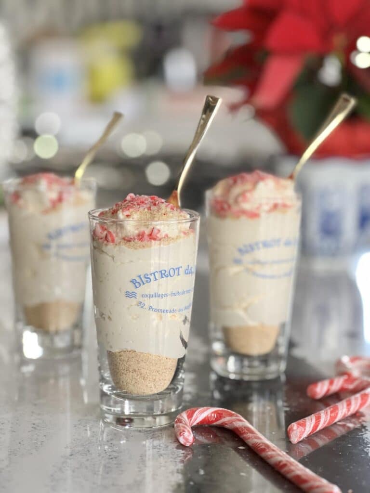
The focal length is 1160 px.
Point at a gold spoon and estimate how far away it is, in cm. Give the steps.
Location: (194, 144)
Edge pixels: (171, 203), (214, 97)
Apparent span = sqrt((214 - 171)^2 + (203 - 97)^2) = 114 px
Physical span ≈ 5.5 cm
Distance from the camera = focal length * physical span / apparent span = 1160 * 5.5 / 114 = 56.0 cm
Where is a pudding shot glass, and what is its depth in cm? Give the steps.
Location: (142, 307)
Edge pixels: (140, 426), (144, 195)
Apparent span = sqrt((144 - 140)^2 + (426 - 195)^2) = 231 px
Physical span ≈ 10.5 cm
Distance from the camera = focal length * physical span / apparent span = 1160 * 10.5 / 231 = 52.7 cm
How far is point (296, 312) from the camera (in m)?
0.731
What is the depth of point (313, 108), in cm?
82.3
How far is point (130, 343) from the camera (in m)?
0.532
